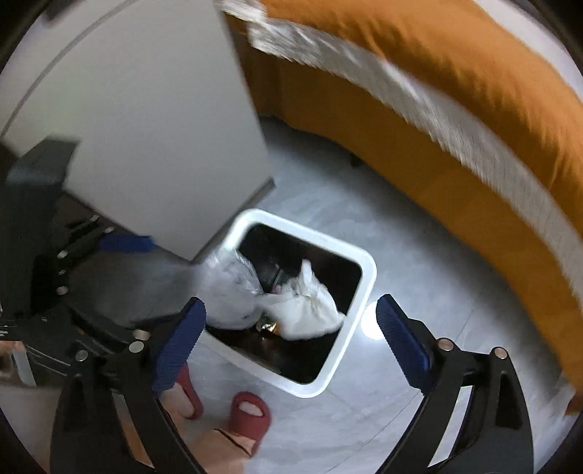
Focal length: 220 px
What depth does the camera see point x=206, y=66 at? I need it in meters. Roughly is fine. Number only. 0.24
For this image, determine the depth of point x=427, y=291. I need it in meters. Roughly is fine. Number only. 0.51
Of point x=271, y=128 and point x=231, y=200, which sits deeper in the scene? point x=271, y=128
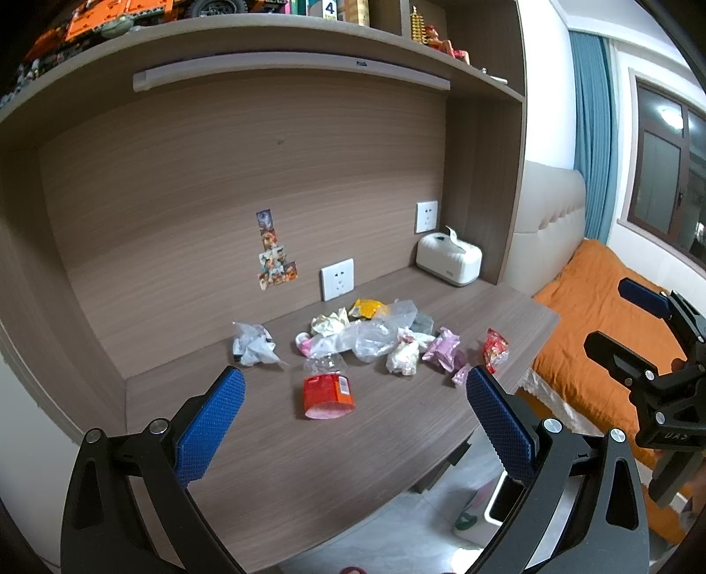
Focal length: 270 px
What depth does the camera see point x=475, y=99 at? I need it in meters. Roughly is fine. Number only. 0.50
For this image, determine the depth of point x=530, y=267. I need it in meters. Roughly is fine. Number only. 0.89
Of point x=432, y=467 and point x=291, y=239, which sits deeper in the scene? point x=291, y=239
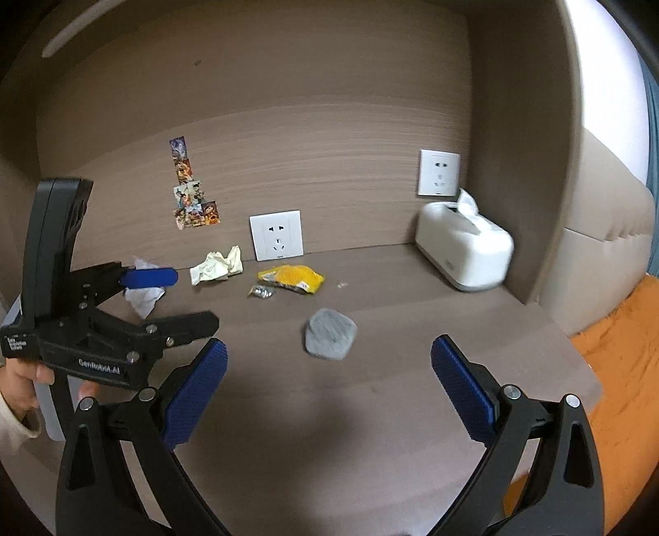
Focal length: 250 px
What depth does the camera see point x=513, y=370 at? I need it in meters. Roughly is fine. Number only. 0.22
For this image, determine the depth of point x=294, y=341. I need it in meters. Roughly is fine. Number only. 0.29
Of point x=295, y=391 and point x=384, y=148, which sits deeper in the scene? point x=384, y=148
